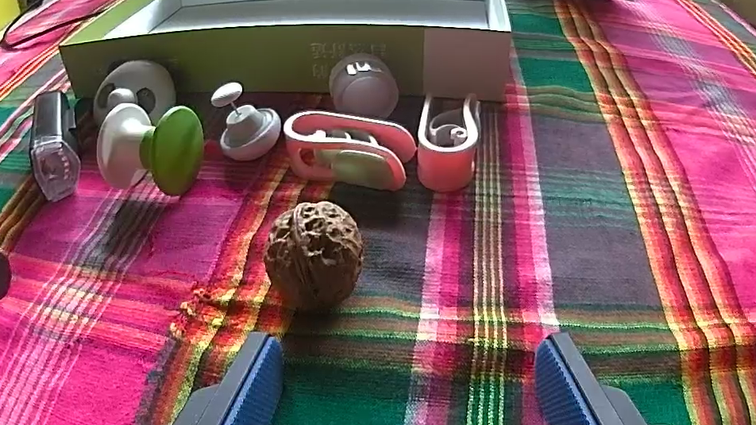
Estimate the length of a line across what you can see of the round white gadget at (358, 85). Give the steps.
Actual size ~ 2.8 cm
Opposite edges: (329, 85), (397, 85)
Size in the image = 397 - 329 = 68 px
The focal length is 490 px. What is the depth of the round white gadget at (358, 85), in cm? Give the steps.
Distance from the camera = focal length * actual size / size in the image = 490 * 2.8 / 68 = 20.2 cm
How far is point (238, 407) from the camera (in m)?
0.086
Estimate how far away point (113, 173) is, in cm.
16.2
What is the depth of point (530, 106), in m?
0.216
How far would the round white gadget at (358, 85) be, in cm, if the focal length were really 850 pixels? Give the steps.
Distance from the camera = focal length * actual size / size in the image = 850 * 2.8 / 68 = 35.0 cm
